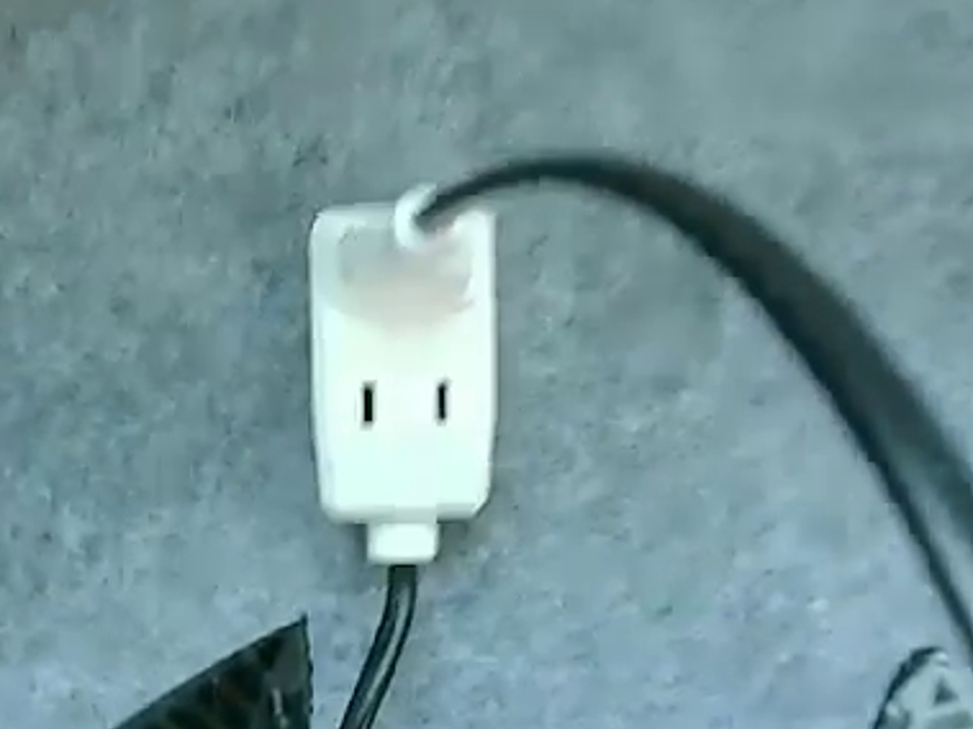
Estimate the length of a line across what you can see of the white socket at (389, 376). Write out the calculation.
Actual span ≈ 2.8 cm
Edges: (311, 376), (496, 376)
Span in the image = 496 - 311 = 185 px
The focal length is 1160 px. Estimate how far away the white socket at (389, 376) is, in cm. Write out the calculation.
Distance from the camera = focal length * actual span / span in the image = 1160 * 2.8 / 185 = 17.6 cm
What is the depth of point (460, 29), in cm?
19.5
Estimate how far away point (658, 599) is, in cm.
19.5
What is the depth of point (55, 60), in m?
0.212
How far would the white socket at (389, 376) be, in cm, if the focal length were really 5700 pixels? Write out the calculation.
Distance from the camera = focal length * actual span / span in the image = 5700 * 2.8 / 185 = 86.3 cm
